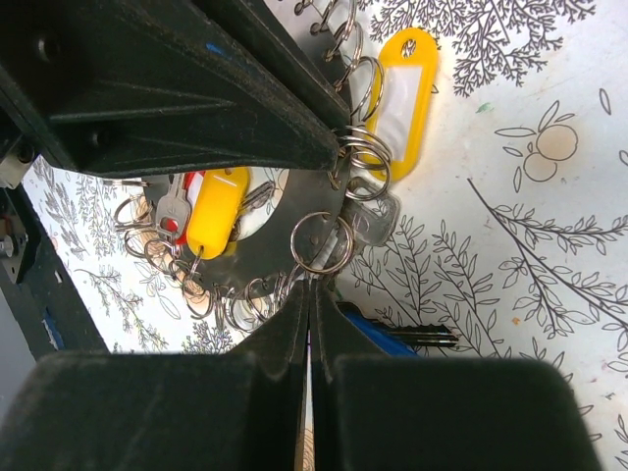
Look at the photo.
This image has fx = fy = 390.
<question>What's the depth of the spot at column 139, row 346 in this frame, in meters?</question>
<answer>0.244</answer>
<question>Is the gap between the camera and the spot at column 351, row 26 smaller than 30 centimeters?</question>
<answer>yes</answer>
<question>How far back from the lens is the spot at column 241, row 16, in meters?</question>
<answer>0.102</answer>
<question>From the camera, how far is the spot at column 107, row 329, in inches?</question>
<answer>10.4</answer>
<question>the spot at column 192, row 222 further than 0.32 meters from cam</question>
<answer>no</answer>
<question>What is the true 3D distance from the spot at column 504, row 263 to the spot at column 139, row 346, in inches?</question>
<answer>8.7</answer>
